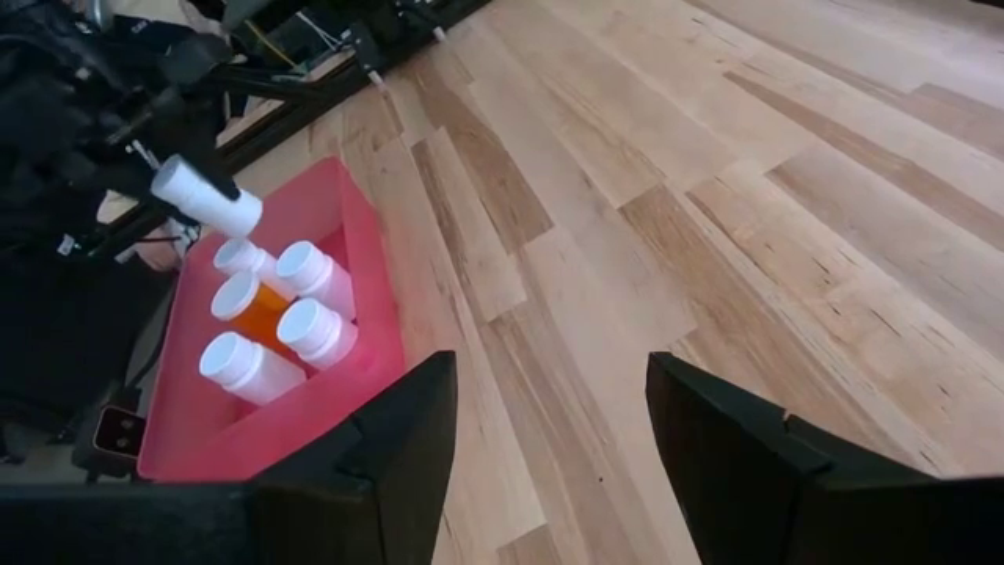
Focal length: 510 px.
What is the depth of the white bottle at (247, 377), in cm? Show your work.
Real span: about 4.0 cm
Endpoints: (237, 396), (265, 347)
Span in pixels = sqrt((265 - 237)^2 + (396 - 347)^2) = 56 px
Distance from the camera = focal length * real span / span in pixels = 510 * 4.0 / 56 = 36.4 cm
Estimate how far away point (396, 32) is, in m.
0.702
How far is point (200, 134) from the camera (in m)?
0.379
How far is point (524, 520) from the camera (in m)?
0.279
